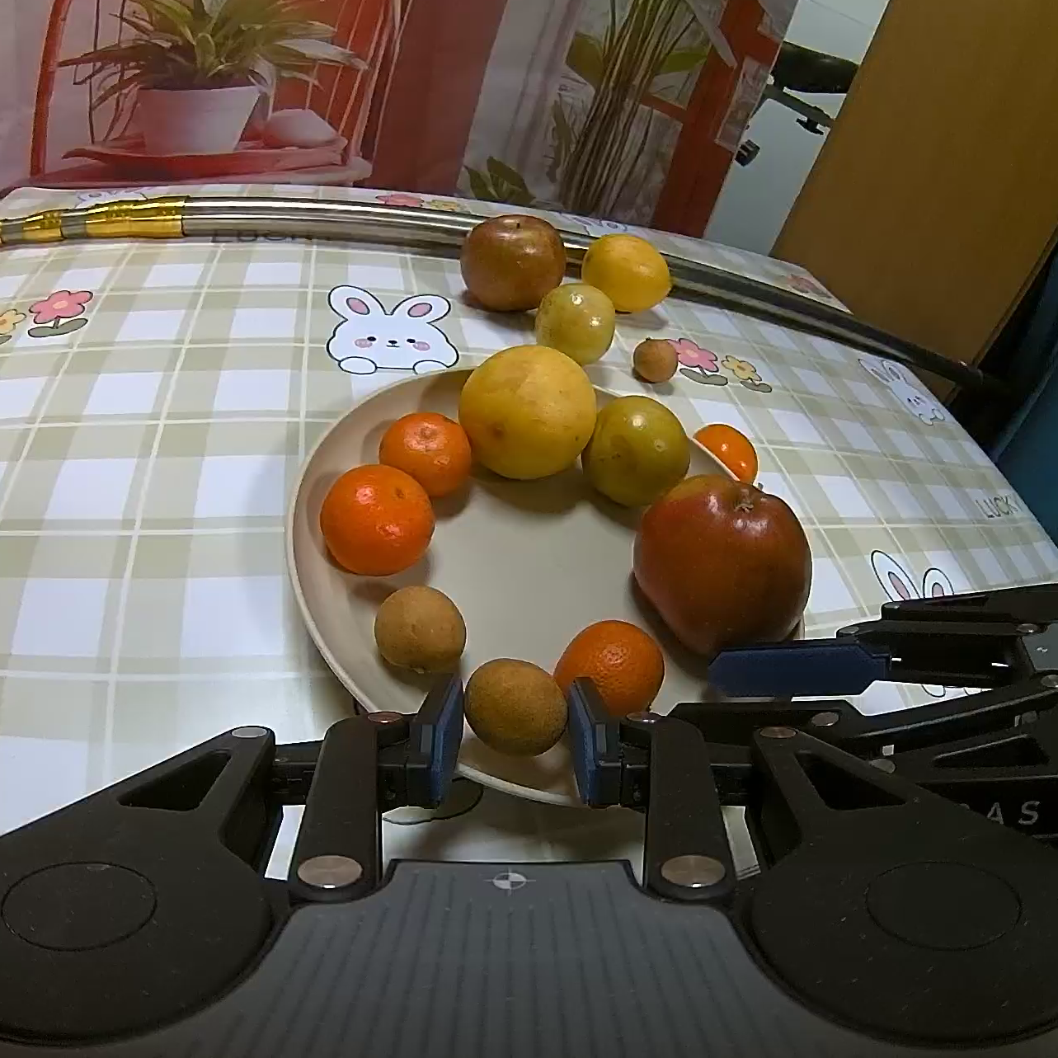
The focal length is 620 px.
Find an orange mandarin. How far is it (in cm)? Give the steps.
Position in the image: (727, 450)
Opposite edges: (706, 425), (758, 474)
Span in pixels = √((758 − 706)² + (474 − 425)²) = 71 px
Physical span ≈ 3.5 cm
Depth = focal length × physical span / span in pixels = 620 × 3.5 / 71 = 30.6 cm
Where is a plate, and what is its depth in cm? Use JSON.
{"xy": [326, 597], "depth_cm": 19.0}
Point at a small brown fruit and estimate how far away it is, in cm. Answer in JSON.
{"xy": [515, 706], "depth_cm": 14.4}
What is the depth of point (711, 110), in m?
0.660
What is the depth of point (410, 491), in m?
0.203
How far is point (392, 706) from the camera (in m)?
0.173
